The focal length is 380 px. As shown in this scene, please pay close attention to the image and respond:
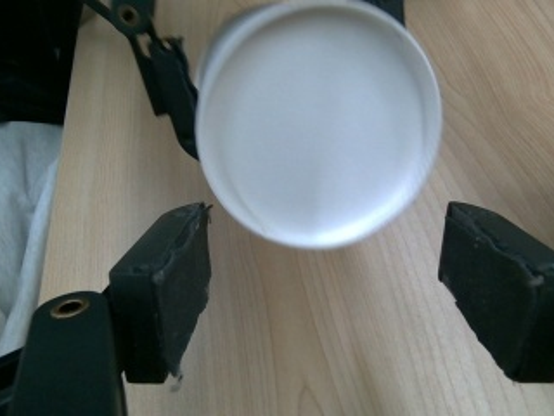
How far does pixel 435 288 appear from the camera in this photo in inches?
6.68

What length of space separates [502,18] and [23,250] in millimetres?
339

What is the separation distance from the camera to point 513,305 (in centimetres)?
7.0

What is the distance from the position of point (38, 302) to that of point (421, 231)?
20.0 cm

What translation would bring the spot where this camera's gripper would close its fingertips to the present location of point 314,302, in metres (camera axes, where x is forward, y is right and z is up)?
(0.064, 0.003, -0.038)

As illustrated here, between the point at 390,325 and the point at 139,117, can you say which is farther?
the point at 139,117

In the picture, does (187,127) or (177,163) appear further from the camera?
(177,163)

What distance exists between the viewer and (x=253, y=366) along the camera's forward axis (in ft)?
0.544

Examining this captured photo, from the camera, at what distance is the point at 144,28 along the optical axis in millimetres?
113

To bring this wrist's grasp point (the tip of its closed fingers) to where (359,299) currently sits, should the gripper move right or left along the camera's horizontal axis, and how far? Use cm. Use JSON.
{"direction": "right", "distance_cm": 2.4}

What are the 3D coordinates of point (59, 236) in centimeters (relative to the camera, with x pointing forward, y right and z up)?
(21.6, -12.2, -1.6)

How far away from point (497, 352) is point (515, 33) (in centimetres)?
24.8

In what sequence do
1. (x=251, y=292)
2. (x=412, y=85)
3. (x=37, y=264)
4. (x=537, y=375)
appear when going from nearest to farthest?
(x=537, y=375) → (x=412, y=85) → (x=251, y=292) → (x=37, y=264)

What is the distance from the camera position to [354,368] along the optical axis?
0.159m

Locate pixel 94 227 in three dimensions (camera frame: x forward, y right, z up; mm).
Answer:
(216, -102, -11)

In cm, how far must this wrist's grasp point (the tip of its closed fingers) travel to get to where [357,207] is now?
1.7

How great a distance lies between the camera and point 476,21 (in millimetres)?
252

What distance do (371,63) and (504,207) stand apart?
12.4 centimetres

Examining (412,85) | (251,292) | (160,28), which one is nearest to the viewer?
(412,85)

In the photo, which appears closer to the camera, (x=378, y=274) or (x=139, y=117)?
(x=378, y=274)

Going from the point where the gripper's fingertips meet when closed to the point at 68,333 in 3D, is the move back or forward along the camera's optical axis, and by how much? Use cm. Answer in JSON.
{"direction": "back", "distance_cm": 5.0}

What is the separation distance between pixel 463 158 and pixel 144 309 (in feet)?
0.618

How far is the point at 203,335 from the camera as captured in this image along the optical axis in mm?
176

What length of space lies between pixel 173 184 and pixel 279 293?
92 millimetres

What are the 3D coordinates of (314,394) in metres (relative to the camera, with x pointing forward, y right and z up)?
(0.157, 0.016, -0.078)

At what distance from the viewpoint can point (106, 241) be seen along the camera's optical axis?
210mm

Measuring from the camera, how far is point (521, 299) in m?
0.067
